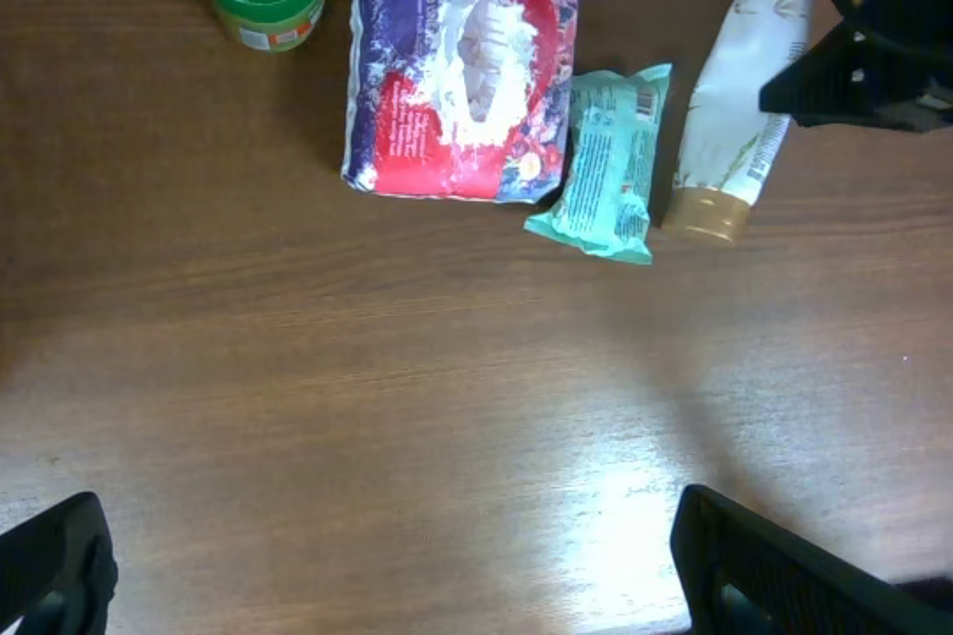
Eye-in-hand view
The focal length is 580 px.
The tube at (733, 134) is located 36 cm from the end effector's fingertips.
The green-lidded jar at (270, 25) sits 29 cm from the camera.
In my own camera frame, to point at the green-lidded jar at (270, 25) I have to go up.
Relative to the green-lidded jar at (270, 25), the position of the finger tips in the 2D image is lower.
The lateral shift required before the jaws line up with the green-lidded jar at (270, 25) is 7 cm to the left.
